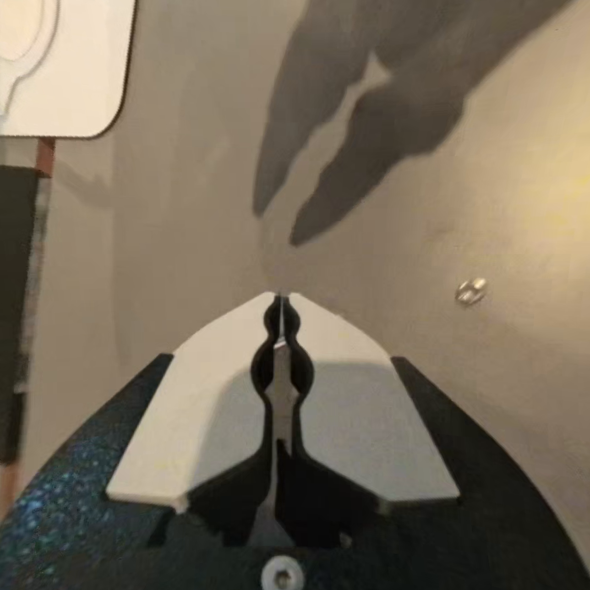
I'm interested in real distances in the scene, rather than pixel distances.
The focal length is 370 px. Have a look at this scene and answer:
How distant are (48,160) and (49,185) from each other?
1.9cm

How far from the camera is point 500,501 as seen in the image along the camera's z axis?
2.45 inches

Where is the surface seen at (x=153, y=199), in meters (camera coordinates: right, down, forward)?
(-0.095, -0.062, 0.248)

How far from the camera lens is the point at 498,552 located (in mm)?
55

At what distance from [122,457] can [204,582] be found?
0.030 m

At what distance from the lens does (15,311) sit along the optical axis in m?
0.295

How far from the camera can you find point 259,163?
0.221 m

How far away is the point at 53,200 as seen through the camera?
28.2 centimetres

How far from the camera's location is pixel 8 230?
0.301 m

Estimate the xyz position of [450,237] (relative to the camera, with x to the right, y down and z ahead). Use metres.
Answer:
(0.073, -0.026, 0.182)

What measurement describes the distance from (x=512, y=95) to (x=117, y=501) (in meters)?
0.212

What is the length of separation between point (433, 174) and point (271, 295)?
4.47 inches

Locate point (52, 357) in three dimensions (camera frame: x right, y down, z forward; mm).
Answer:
(-191, 50, 279)

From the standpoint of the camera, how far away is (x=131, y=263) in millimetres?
252

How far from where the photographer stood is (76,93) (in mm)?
272

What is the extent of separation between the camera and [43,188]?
29.2cm

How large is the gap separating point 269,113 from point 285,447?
0.192m

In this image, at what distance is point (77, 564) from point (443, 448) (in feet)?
0.215
